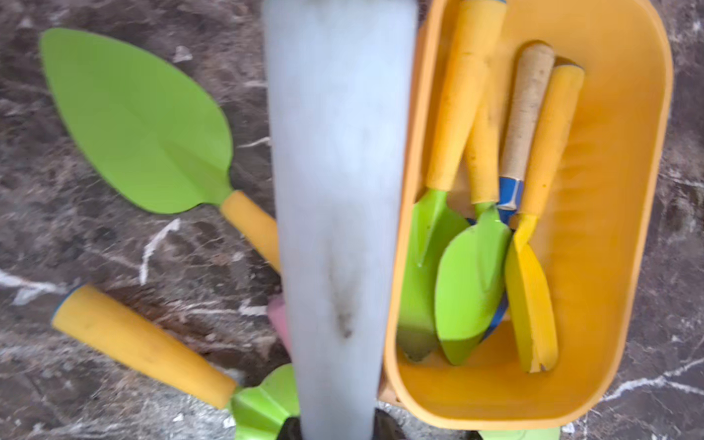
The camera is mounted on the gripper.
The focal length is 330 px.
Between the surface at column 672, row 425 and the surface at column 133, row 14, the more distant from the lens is the surface at column 672, row 425.
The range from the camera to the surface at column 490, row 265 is two hundred thirty millimetres.
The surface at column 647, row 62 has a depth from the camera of two hundred eight millimetres.
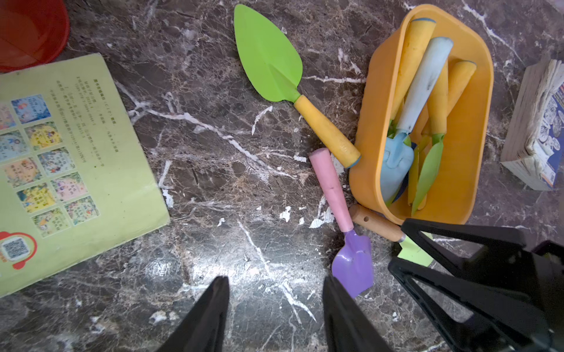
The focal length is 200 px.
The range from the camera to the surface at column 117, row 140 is one hundred ninety-seven millimetres.
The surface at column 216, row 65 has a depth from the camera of two hundred twenty-five millimetres.
